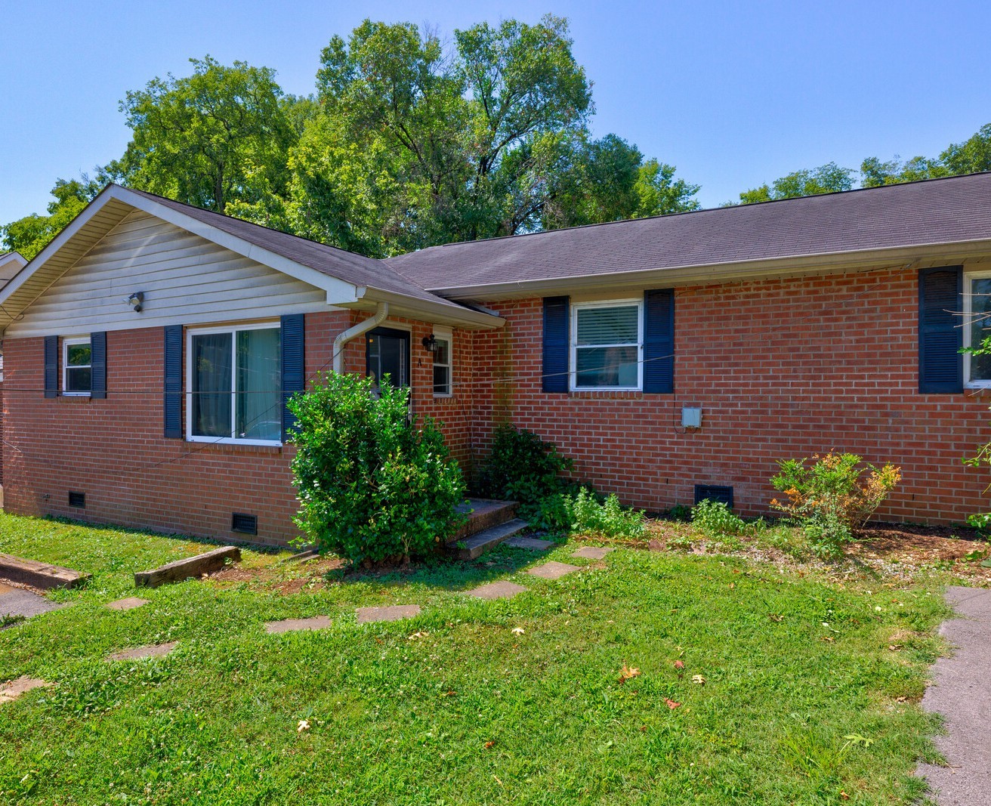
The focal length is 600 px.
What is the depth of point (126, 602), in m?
5.047
